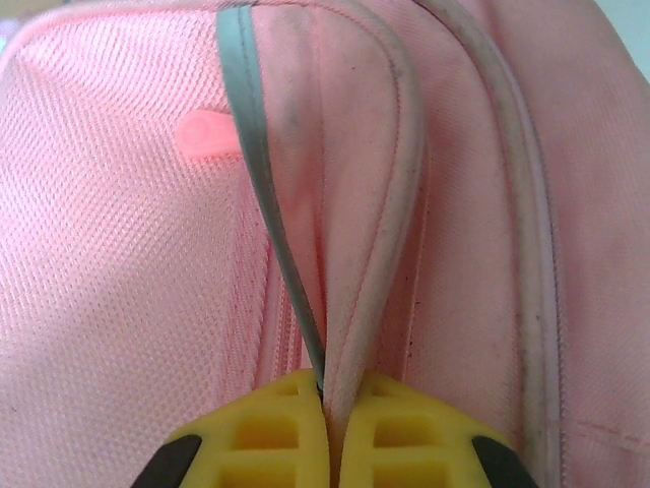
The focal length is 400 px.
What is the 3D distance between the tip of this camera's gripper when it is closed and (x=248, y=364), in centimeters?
2.3

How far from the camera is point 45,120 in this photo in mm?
119

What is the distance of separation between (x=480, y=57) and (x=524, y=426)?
0.336ft

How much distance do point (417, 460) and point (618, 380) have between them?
0.07 metres

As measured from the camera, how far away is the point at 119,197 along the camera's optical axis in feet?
0.38

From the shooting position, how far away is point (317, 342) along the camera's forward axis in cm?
9.4

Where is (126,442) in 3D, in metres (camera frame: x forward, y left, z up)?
(0.100, 0.050, -0.049)

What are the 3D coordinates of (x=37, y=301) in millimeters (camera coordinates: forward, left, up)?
(108, 78, -15)

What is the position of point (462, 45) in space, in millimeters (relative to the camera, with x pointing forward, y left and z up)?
(122, -43, 61)

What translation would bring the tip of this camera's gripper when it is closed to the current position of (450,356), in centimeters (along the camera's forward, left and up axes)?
(0.7, -3.1, 0.7)

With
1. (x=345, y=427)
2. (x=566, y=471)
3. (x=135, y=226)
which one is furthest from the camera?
(x=135, y=226)

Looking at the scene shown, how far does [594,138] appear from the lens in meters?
0.12

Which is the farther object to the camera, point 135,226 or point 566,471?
point 135,226

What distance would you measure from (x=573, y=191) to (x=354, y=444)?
0.10m

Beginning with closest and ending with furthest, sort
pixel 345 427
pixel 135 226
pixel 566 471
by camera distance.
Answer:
pixel 345 427, pixel 566 471, pixel 135 226

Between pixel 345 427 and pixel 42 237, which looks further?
pixel 42 237

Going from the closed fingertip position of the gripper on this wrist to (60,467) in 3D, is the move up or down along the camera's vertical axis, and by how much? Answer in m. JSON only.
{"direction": "down", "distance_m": 0.021}

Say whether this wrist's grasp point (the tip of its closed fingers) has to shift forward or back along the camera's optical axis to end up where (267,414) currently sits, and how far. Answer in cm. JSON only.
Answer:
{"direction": "back", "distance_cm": 2.2}

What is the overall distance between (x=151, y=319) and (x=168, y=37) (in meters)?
0.08

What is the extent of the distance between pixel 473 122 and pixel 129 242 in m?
0.10

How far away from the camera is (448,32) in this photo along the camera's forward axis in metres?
0.12

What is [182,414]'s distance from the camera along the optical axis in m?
0.10

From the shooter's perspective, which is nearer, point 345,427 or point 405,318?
point 345,427

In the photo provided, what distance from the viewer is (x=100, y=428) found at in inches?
3.99

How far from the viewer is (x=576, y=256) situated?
0.11 metres

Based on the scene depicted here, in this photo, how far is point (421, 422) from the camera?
71 mm

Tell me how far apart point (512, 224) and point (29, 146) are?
5.51 inches
